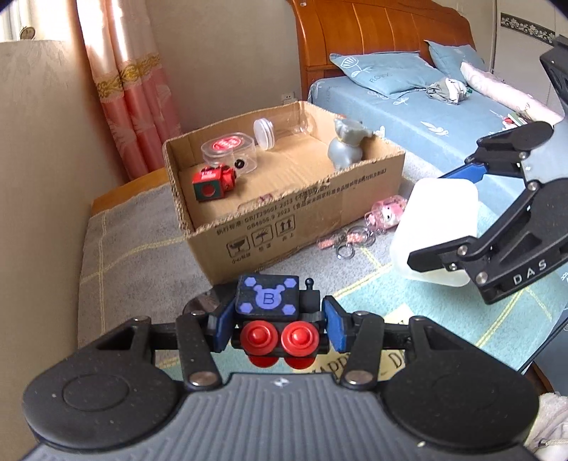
Between the cardboard box seen at (314, 199) and the red toy seen at (212, 181), which one has the shorter length in reality? Answer: the red toy
The cardboard box seen at (314, 199) stays put; if you carried the red toy seen at (212, 181) there, would you move it right or left across the image? Answer: right
